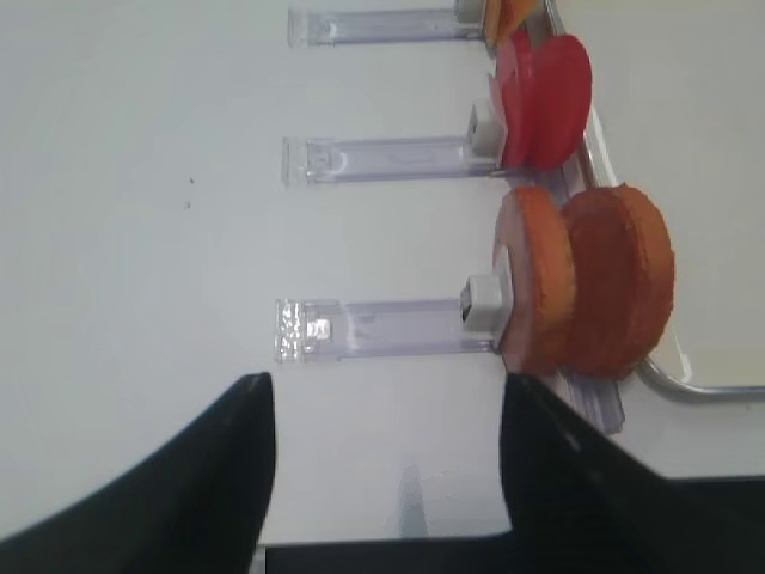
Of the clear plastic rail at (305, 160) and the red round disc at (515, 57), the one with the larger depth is the clear plastic rail.
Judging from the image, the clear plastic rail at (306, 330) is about 11 cm long.
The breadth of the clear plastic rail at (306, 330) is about 3 cm.
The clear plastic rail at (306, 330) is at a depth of 34 cm.
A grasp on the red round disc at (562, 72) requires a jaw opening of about 3 cm.
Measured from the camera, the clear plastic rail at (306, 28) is 47 cm away.
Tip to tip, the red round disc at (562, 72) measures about 8 cm.
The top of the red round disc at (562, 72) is 8 cm above the table.
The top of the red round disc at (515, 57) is 8 cm above the table.
